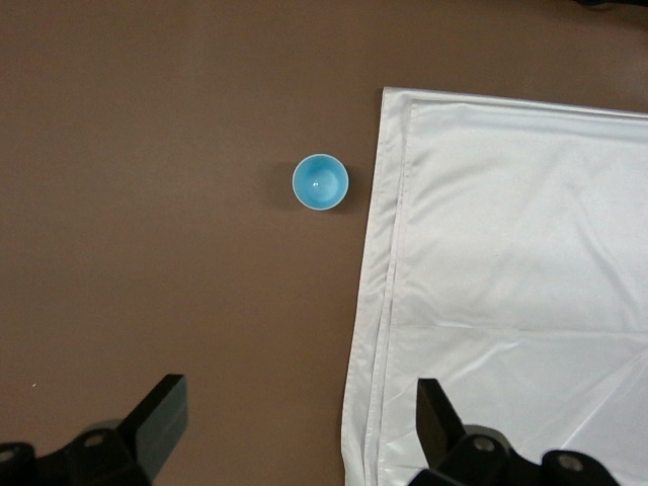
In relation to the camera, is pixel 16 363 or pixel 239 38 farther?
pixel 16 363

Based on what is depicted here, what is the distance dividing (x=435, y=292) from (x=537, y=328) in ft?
0.589

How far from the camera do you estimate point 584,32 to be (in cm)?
59.7

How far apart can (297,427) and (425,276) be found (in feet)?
1.091

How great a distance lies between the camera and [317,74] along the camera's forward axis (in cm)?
60.6

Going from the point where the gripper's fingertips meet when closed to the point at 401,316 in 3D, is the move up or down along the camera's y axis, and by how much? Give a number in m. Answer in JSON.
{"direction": "down", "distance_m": 0.050}

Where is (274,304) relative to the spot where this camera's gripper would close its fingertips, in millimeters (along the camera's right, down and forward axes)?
(-75, 30, 475)

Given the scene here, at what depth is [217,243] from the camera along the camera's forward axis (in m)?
0.630

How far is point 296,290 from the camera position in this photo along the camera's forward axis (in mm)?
637

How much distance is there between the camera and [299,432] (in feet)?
2.166

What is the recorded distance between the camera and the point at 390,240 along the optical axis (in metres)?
0.627

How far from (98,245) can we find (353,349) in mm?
448

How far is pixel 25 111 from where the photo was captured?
2.007ft

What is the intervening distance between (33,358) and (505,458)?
777 millimetres

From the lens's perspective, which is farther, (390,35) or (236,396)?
(236,396)

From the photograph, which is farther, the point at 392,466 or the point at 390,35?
the point at 392,466

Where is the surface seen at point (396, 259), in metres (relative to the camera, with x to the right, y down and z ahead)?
(0.111, 0.020, 0.629)

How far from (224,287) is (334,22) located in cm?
44.8

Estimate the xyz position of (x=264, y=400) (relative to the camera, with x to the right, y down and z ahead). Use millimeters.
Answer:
(-104, 256, 655)

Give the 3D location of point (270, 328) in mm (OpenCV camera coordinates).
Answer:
(-92, 133, 643)

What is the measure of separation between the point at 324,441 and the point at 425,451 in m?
0.587

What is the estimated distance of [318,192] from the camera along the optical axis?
24.34 inches

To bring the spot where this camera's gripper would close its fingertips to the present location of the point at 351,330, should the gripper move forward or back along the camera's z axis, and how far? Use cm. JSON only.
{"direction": "forward", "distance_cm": 47.8}

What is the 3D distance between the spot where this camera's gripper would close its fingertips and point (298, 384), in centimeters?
51.6

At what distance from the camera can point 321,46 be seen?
602mm
